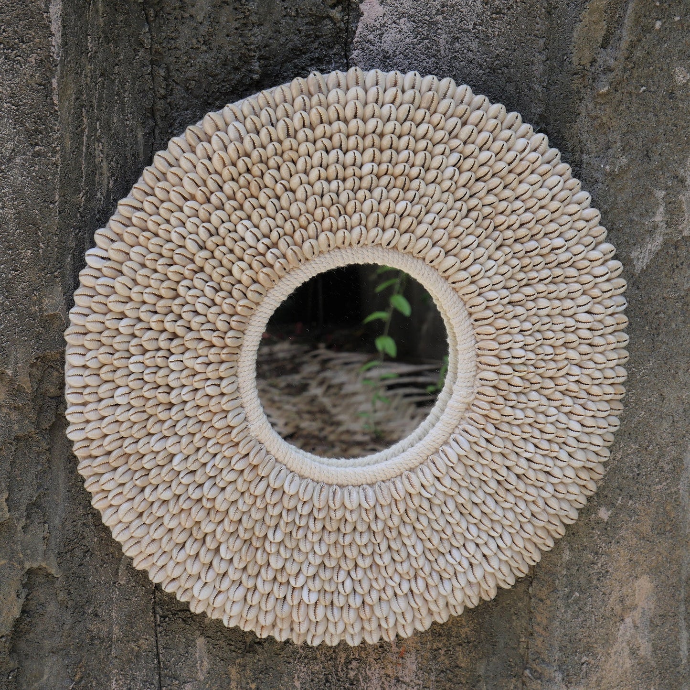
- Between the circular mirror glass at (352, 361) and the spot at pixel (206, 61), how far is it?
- approximately 352 mm
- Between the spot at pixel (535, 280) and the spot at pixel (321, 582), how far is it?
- approximately 185 mm
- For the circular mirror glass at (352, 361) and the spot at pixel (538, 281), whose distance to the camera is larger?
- the circular mirror glass at (352, 361)
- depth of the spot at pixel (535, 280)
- approximately 471 mm
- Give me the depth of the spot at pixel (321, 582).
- approximately 482 mm
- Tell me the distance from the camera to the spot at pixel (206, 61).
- approximately 476 mm
